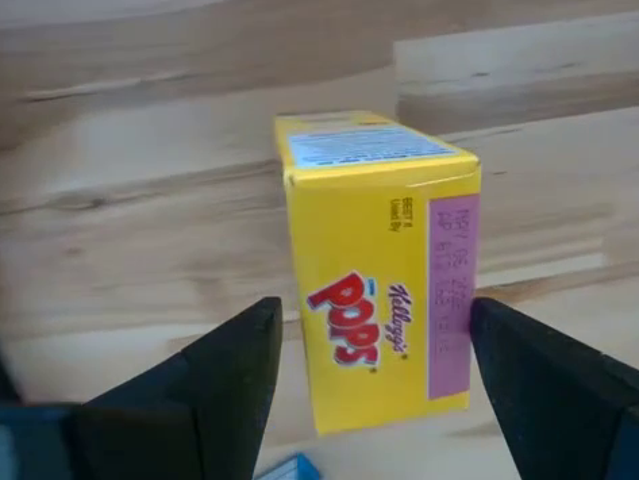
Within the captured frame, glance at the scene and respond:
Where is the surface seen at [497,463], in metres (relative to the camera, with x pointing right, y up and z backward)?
(0.124, -0.155, -0.295)

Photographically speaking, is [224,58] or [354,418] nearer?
[354,418]

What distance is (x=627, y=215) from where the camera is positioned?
0.231 metres

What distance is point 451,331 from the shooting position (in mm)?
106

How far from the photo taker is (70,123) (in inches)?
7.88

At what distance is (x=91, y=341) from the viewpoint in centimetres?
24.2

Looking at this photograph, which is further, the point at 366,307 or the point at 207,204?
the point at 207,204

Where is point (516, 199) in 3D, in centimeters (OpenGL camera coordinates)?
(10.4, 2.1, -22.4)

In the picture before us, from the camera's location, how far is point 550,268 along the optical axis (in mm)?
241

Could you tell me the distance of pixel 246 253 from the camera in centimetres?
22.8

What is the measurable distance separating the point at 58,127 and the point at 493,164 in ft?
0.673

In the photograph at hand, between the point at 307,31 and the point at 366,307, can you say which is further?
the point at 307,31

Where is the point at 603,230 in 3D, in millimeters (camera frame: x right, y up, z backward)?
(158, 5, -234)

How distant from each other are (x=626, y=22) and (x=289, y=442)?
292 millimetres

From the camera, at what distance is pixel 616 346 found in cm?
26.4

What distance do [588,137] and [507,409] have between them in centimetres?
18.3

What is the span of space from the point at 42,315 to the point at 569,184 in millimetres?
285

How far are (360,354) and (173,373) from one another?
50 mm

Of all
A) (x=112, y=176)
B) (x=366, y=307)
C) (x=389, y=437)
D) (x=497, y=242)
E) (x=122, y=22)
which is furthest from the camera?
(x=389, y=437)

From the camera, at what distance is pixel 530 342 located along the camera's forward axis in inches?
3.07

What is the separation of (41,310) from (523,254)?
259 mm

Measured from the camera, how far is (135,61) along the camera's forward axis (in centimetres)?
19.2

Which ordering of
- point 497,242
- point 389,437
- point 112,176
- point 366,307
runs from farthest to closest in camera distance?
point 389,437 > point 497,242 > point 112,176 > point 366,307
